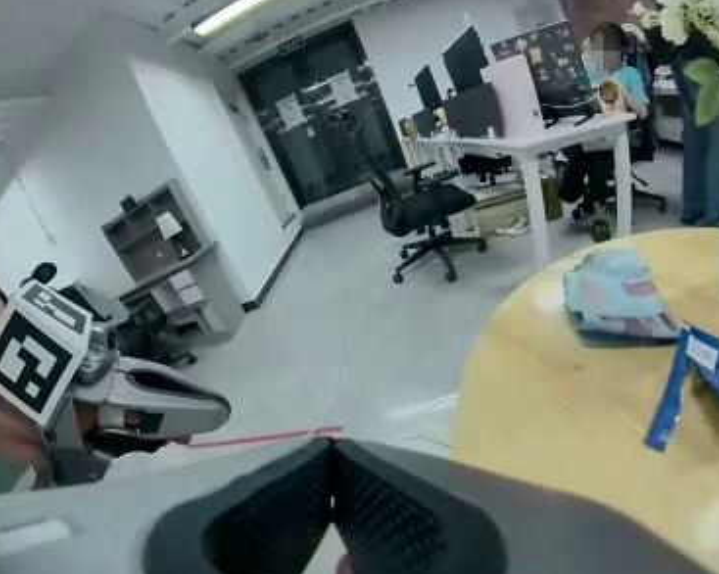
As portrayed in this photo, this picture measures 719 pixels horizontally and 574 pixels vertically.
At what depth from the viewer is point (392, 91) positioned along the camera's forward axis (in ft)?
12.466

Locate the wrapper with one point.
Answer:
(714, 373)

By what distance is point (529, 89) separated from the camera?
0.966m

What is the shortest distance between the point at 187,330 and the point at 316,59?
4.004 meters

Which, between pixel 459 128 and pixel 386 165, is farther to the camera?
pixel 386 165

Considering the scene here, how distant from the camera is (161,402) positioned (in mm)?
187

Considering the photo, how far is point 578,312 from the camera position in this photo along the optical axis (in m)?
0.276

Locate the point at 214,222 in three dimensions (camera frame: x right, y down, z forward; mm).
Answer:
(-1196, -547, 2255)

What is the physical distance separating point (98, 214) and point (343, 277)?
2303 millimetres

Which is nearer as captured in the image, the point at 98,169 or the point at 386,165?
the point at 98,169

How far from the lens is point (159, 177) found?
196.3cm

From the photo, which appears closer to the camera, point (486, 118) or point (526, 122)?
point (526, 122)

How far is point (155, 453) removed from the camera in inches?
50.35

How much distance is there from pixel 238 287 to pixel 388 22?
4061 millimetres

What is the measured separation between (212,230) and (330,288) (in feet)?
3.533

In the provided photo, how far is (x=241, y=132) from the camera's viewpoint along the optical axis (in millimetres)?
3310

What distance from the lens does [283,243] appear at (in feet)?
11.531

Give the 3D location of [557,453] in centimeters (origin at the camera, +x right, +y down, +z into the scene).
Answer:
(15.6, 12.7, 19.1)
